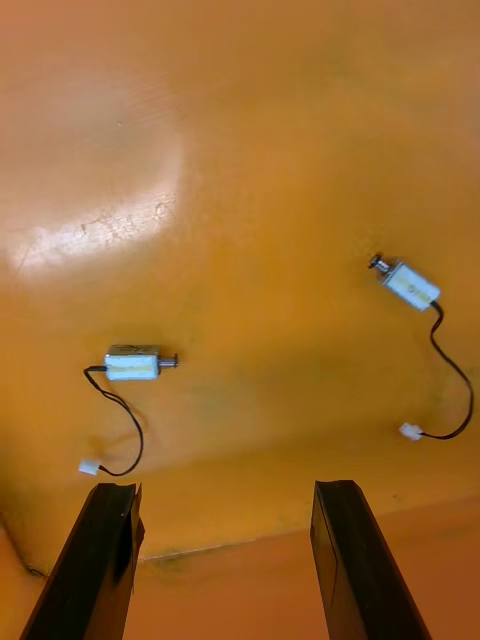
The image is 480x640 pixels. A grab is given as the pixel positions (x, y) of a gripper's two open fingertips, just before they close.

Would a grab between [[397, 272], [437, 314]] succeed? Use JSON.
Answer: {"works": false, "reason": "finger_hits_object"}

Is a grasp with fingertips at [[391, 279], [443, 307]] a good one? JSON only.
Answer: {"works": false, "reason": "finger_hits_object"}

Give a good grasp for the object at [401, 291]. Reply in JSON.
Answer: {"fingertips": [[371, 313], [426, 244]]}

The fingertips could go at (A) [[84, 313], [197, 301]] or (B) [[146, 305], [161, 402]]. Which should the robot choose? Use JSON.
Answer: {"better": "B", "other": "misses"}

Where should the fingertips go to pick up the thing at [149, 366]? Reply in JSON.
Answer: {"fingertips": [[141, 320], [147, 391]]}

